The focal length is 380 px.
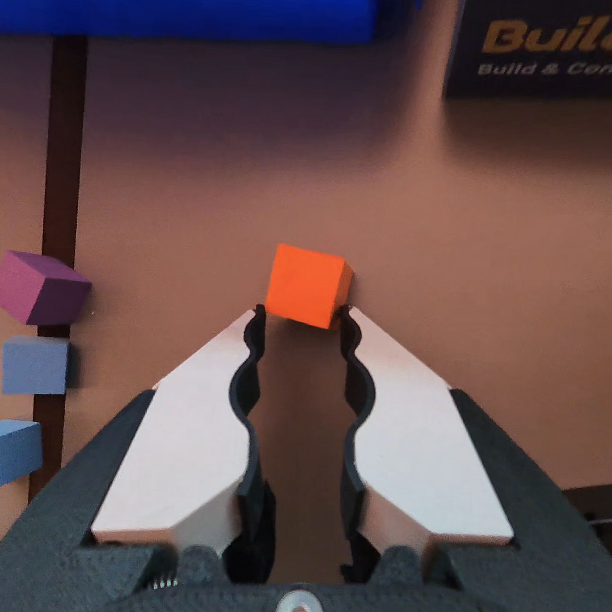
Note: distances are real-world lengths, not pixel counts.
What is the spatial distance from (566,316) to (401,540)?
0.393 ft

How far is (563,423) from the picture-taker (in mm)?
141

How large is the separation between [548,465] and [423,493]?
108mm

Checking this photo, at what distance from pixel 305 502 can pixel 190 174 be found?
157mm

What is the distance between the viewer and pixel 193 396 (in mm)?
89

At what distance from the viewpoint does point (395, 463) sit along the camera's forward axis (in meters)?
0.071

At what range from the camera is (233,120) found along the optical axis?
176 mm

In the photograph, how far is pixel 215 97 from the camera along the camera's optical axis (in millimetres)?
178

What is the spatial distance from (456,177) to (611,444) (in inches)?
4.55

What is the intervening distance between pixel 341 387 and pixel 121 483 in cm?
10.6

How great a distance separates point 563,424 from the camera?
0.141 m

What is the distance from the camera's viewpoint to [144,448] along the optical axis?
0.074 m

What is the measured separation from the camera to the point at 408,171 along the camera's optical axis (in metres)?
0.158

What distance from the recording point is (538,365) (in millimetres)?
144

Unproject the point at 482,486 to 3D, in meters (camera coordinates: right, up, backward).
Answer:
(0.032, -0.034, -0.067)

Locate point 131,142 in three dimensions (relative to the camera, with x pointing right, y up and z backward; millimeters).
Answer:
(-82, 74, -188)

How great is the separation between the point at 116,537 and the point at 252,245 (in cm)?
13.1

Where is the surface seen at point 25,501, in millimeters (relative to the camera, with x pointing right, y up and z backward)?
(-156, -109, -197)
